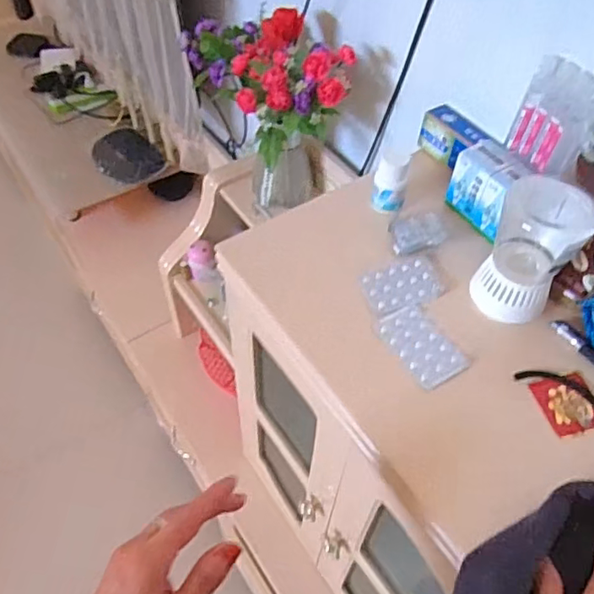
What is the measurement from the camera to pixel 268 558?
1186 millimetres

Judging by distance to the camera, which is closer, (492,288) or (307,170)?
(492,288)

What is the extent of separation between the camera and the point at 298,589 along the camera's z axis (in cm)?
114.3

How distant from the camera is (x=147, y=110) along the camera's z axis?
1.251m

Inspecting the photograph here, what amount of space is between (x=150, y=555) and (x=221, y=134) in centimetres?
101.8

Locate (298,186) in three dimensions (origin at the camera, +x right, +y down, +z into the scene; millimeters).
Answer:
(2, -179, 901)

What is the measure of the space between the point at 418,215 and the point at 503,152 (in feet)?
0.360

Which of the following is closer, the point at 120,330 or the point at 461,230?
the point at 461,230

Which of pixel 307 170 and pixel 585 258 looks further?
pixel 307 170

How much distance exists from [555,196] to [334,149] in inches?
19.02

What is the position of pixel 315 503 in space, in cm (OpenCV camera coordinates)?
(2.5, 27.5, 74.1)

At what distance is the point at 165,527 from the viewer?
1.119 feet

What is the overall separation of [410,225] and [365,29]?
0.971 ft

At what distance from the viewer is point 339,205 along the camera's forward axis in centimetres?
62.7

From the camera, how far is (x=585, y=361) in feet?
1.729

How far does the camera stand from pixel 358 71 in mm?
789

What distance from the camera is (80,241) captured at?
1384 mm

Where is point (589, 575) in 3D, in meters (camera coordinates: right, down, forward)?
(0.207, 0.197, 0.394)

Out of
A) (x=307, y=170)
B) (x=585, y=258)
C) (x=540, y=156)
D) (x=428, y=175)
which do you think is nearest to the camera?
(x=585, y=258)

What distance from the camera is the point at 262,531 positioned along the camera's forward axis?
120.9 cm

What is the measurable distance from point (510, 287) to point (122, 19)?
35.30 inches

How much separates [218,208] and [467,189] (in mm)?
492

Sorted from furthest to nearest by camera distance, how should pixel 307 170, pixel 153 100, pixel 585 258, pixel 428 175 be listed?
pixel 153 100 → pixel 307 170 → pixel 428 175 → pixel 585 258
